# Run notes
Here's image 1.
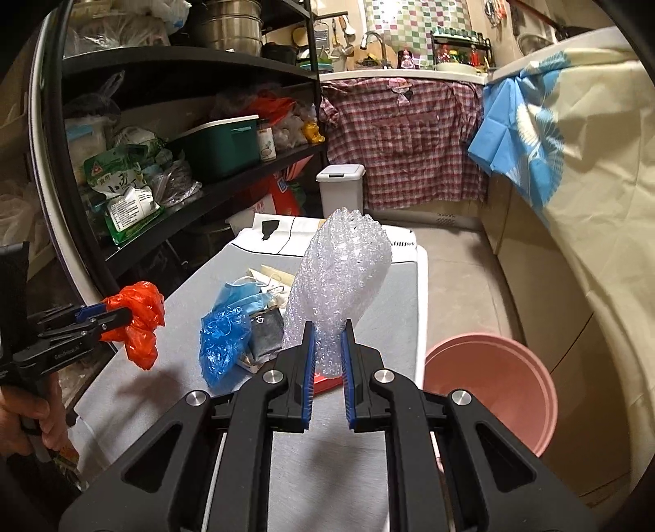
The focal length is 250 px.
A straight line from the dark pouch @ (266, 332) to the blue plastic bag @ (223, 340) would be 6 cm long.
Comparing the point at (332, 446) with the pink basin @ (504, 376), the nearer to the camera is the point at (332, 446).
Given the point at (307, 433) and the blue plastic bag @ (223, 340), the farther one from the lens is the blue plastic bag @ (223, 340).
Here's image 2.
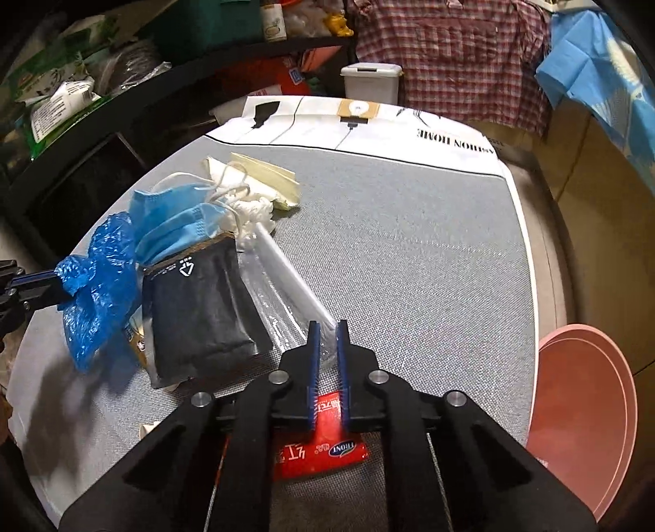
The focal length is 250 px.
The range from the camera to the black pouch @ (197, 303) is 12 cm.
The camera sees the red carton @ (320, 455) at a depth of 8 cm.
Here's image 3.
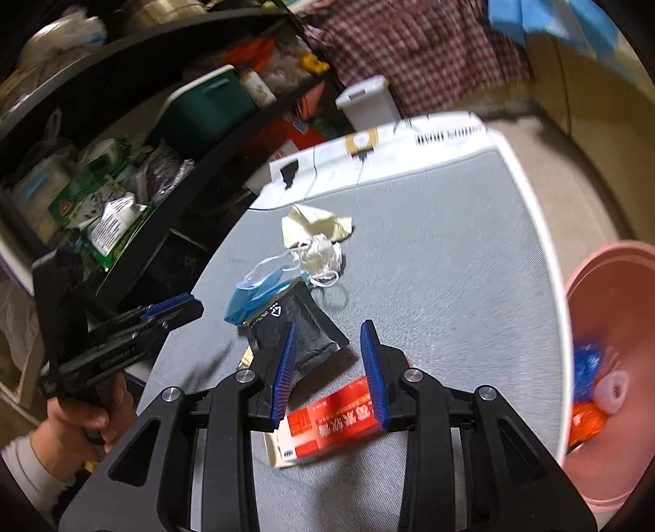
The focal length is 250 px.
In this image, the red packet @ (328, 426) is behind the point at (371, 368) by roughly 5 cm.
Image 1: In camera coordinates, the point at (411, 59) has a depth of 115 cm.
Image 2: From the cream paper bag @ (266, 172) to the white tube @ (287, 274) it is 10 cm.
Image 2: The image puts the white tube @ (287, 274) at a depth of 15 cm.
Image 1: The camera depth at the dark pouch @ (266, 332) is 33 cm.
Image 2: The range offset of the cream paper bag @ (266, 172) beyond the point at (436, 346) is 7 cm.
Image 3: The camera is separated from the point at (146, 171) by 36 cm.
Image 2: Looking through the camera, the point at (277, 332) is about 13 cm away.
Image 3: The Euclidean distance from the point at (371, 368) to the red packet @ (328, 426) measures 8 cm.
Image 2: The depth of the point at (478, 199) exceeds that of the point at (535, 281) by 5 cm.
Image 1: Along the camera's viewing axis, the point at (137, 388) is 27 cm out.
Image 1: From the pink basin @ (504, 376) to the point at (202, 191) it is 76 cm.
